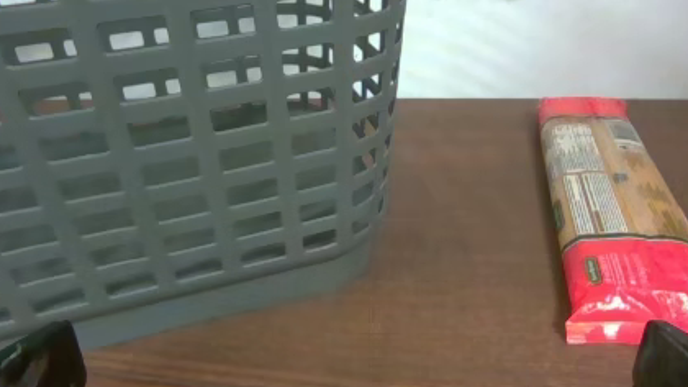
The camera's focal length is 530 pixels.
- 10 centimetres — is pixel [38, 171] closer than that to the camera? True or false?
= false
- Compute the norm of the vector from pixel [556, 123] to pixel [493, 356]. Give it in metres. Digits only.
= 0.260
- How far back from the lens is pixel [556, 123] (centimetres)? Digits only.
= 48.0
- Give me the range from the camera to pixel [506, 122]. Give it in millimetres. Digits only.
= 549
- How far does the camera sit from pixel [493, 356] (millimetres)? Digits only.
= 304
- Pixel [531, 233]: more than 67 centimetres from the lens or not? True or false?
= false
